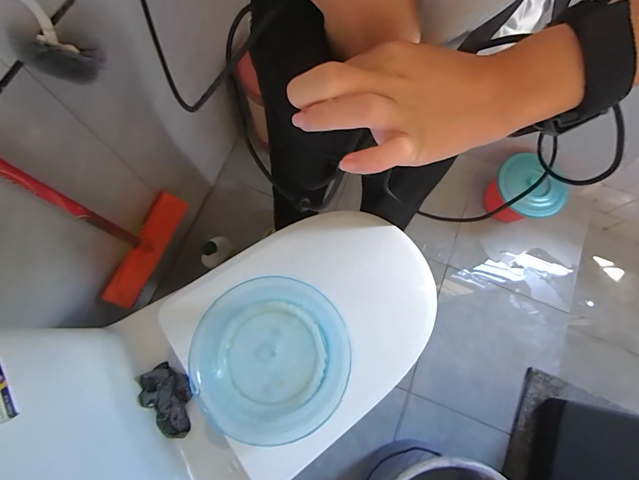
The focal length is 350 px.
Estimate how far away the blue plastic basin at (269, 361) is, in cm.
56.2
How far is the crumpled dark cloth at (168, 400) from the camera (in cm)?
59.7
